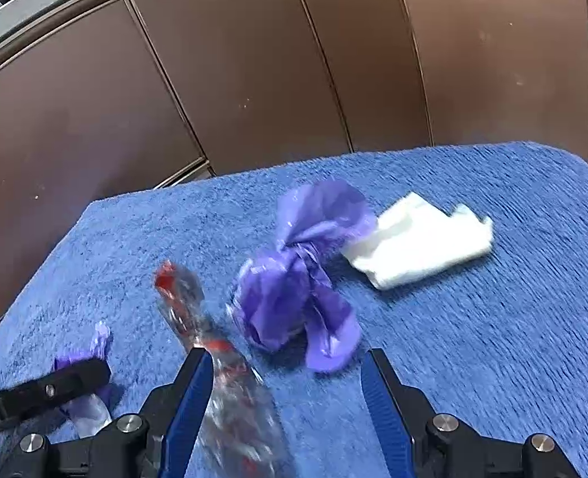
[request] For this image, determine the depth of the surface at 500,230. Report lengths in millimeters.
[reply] 173 millimeters
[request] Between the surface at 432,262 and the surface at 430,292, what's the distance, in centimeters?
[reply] 1.5 centimeters
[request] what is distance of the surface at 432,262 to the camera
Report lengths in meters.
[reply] 0.159 meters
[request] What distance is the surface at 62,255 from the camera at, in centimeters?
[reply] 35.3 centimeters
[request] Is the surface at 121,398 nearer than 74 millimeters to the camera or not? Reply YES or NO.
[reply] NO
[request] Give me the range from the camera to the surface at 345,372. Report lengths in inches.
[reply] 5.6 inches
